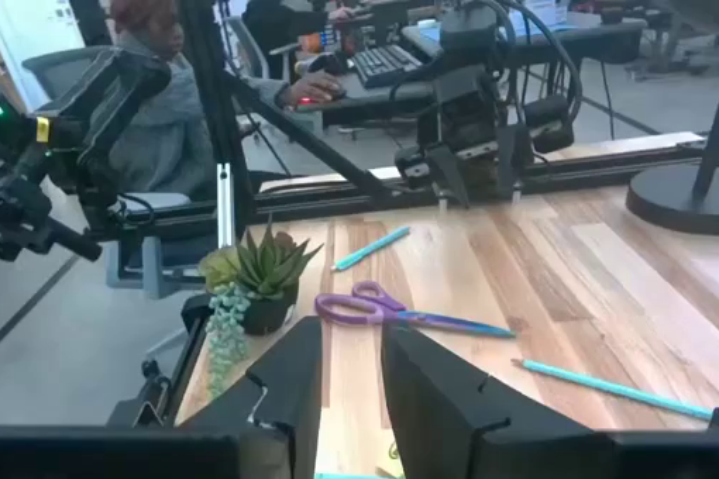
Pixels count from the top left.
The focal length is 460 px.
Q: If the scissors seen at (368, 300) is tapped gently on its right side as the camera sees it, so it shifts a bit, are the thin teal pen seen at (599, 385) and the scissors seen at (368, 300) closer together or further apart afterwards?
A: further apart
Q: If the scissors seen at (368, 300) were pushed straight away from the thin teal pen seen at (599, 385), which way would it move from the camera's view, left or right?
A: left
